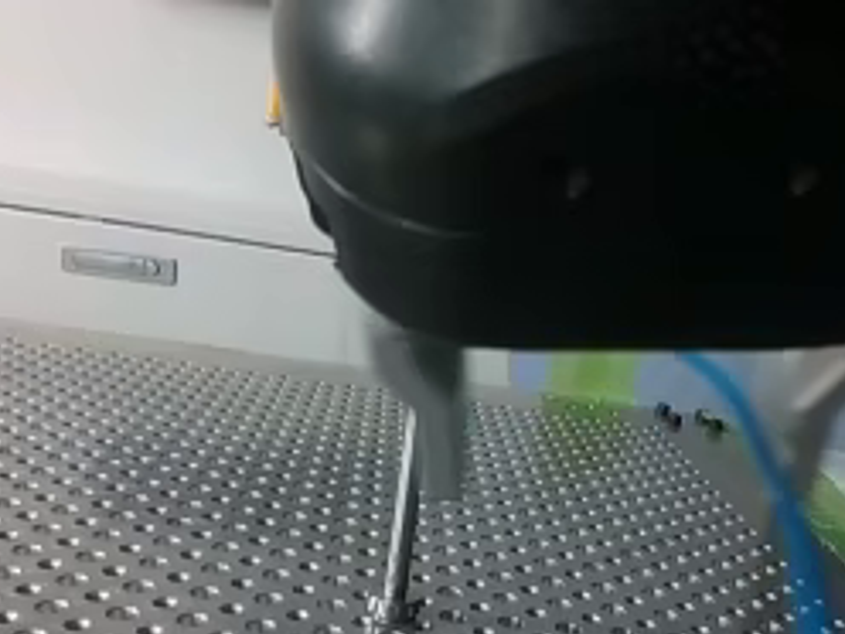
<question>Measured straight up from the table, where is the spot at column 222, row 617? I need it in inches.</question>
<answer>0.0 inches</answer>
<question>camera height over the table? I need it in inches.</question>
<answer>5.6 inches</answer>
